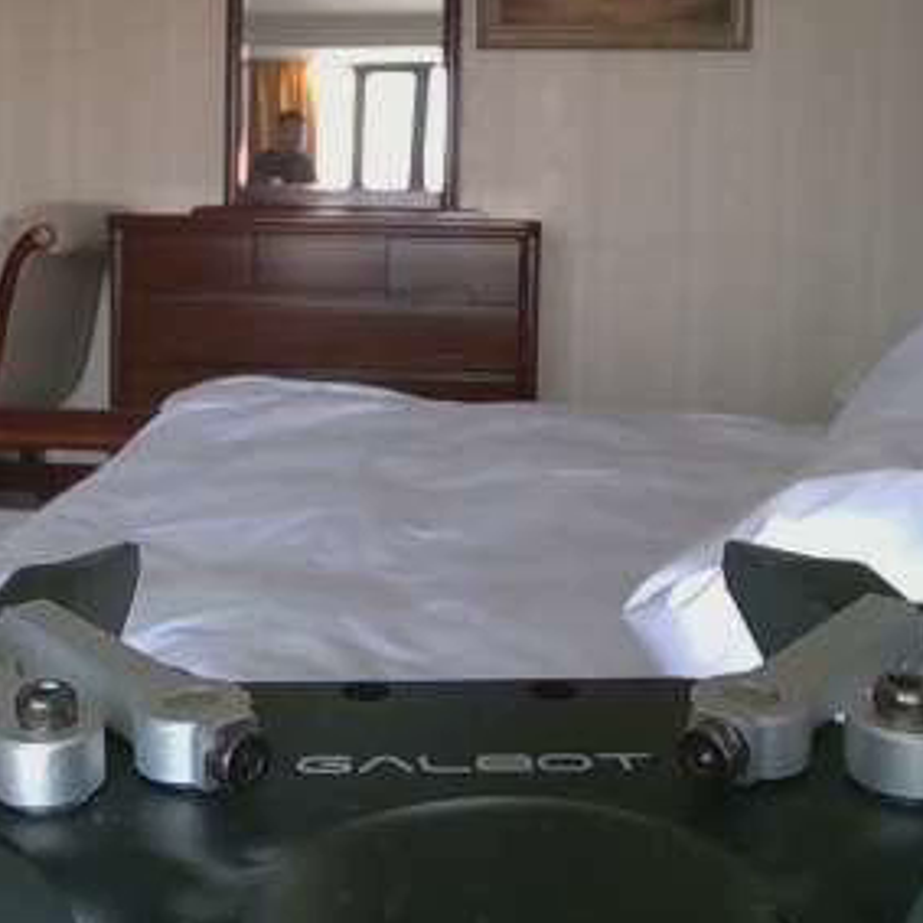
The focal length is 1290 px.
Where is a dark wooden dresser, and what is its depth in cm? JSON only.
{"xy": [419, 304], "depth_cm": 326.3}
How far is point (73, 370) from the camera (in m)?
3.605
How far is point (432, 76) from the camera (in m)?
3.626
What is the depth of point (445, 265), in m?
3.252
